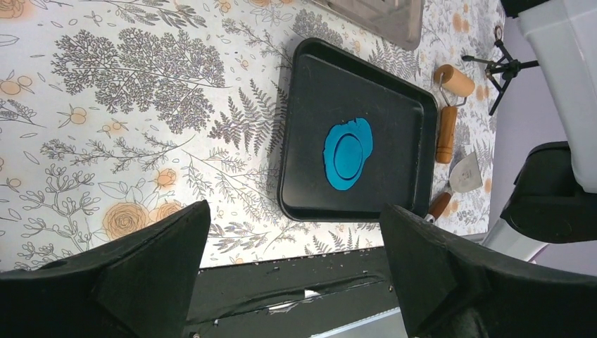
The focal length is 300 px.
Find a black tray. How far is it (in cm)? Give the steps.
Position in the image: (343, 91)
Opposite edges: (351, 220), (367, 62)
Span in the image = √((367 - 351)² + (220 - 62)²) = 159 px
True span ≈ 24.1 cm
Distance = focal length · true span / span in the image = 300 · 24.1 / 159 = 45.5 cm
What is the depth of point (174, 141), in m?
0.318
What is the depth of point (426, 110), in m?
0.580
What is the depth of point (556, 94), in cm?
22.9
